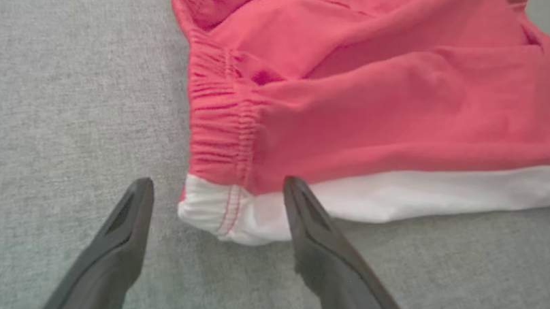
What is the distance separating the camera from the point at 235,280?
0.110 m

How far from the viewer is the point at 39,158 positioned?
10.7cm

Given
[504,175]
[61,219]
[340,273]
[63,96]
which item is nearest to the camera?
[340,273]

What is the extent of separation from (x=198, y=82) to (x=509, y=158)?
135 millimetres

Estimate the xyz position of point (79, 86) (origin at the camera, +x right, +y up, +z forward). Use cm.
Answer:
(-8.2, 2.9, 13.0)

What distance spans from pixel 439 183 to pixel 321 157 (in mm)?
54

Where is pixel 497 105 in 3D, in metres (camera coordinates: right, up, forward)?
(0.117, 0.026, 0.197)

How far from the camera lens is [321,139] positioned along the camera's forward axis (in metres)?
0.126

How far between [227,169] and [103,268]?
4.1 centimetres

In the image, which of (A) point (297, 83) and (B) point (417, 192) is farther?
(B) point (417, 192)

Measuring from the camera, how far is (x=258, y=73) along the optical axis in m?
0.129

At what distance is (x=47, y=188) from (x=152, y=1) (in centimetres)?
12.4

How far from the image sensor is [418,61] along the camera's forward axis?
171mm

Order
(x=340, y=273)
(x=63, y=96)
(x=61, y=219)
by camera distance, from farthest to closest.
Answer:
(x=63, y=96) > (x=61, y=219) > (x=340, y=273)

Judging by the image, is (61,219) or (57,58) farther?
(57,58)

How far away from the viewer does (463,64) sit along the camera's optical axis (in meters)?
0.202

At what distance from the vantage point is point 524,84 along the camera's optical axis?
0.198 meters

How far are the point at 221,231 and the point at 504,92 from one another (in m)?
0.179

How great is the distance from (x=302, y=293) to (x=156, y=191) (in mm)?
62

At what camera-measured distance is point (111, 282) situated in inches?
2.64

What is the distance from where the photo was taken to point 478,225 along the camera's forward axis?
0.160 metres

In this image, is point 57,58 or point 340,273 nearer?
point 340,273

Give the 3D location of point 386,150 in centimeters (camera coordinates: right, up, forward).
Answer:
(4.1, 0.2, 13.5)
